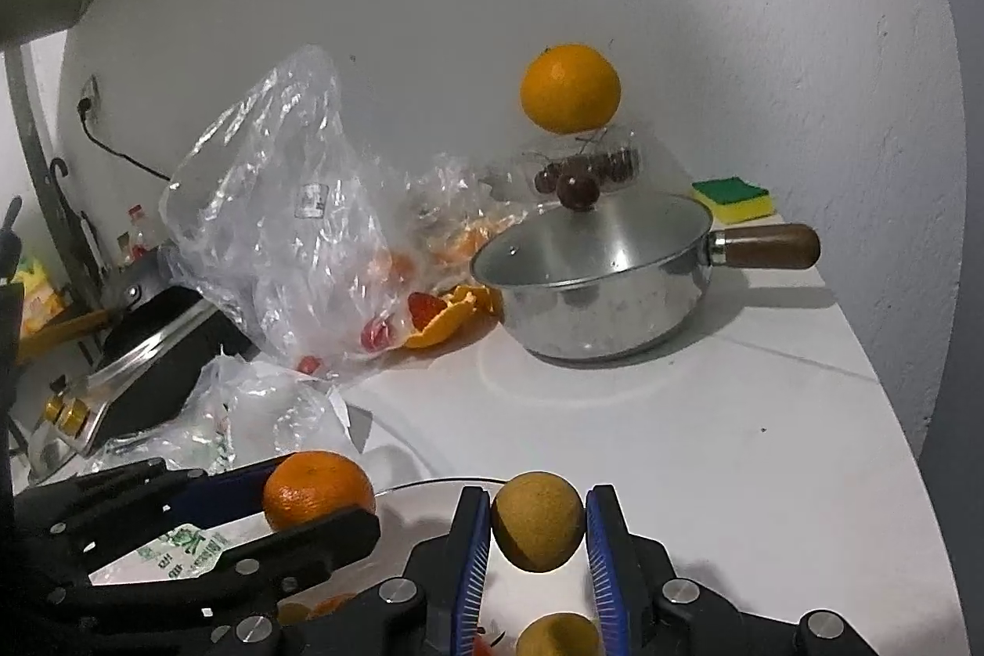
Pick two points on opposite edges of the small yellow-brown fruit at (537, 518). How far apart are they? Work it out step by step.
Actual size ≈ 2.6 cm
Endpoints: (534, 471), (541, 572)
Size in pixels = √((541 - 534)² + (572 - 471)²) = 101 px
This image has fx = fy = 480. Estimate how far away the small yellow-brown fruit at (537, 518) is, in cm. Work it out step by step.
Distance from the camera = focal length × actual size / size in pixels = 480 × 2.6 / 101 = 12.4 cm
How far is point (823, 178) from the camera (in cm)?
46.3
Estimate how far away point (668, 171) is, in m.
0.52
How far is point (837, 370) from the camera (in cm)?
23.6
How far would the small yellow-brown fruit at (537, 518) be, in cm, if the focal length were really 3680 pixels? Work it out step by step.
Distance from the camera = focal length × actual size / size in pixels = 3680 × 2.6 / 101 = 94.7 cm
